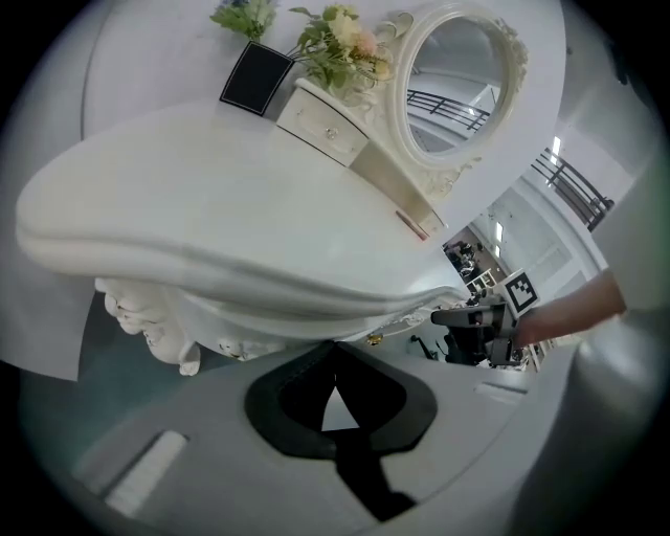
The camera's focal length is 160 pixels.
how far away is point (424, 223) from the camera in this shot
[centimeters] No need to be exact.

57cm

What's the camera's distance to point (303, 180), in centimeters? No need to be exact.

14cm

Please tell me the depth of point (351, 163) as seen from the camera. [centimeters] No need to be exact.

33cm

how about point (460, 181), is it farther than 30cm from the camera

yes

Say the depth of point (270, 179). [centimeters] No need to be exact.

12cm

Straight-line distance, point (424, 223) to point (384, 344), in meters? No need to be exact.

1.11m

